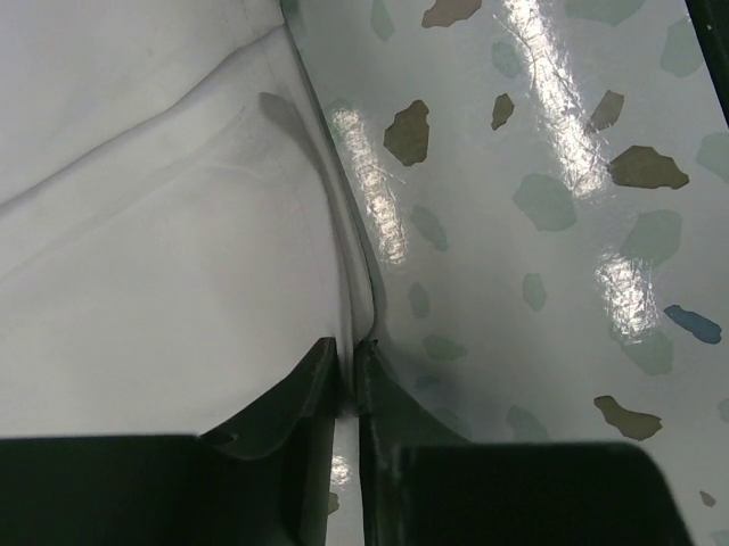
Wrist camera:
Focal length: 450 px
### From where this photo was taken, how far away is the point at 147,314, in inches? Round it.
Approx. 7 inches.

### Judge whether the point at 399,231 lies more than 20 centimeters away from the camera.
No.

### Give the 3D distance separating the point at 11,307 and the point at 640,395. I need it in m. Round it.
Approx. 0.24 meters.

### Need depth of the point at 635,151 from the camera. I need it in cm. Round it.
Approx. 12 centimeters.

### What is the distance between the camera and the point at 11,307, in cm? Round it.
Approx. 19 centimeters.

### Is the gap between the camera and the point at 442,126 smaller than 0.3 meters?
Yes.

